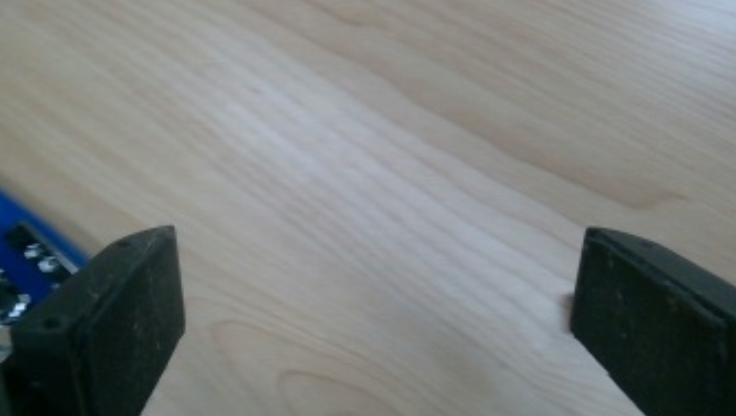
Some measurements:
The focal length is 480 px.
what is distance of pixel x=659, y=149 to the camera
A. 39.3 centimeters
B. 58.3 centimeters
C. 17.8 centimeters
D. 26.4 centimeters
C
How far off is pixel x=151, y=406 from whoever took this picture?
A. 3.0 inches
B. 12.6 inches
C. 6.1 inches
C
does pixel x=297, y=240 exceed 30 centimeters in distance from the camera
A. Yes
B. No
B
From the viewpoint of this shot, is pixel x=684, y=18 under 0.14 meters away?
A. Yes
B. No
B
